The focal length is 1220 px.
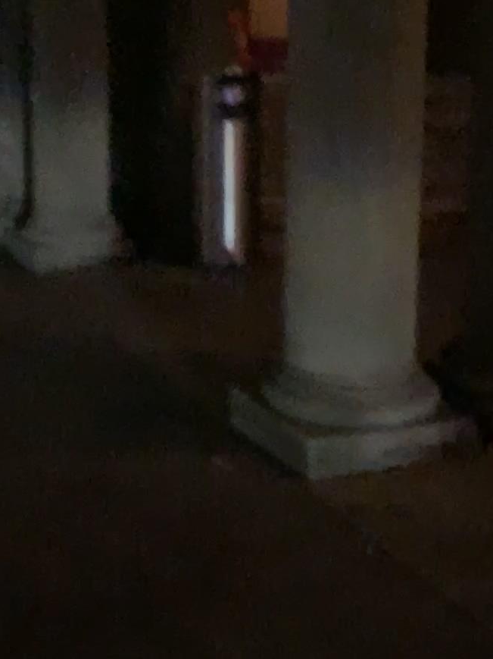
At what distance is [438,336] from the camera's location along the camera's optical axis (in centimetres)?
416

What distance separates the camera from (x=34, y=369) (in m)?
4.64

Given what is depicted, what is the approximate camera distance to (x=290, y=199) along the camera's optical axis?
3.76 meters

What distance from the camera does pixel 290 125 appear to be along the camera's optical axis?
371cm

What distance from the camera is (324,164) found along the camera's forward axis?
3696 mm

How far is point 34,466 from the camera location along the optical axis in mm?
3760

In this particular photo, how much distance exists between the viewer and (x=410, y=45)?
359 cm

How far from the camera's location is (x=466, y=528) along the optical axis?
337 centimetres

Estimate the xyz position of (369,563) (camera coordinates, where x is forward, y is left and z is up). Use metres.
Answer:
(3.18, -0.30, -0.58)

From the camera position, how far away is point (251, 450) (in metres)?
3.91
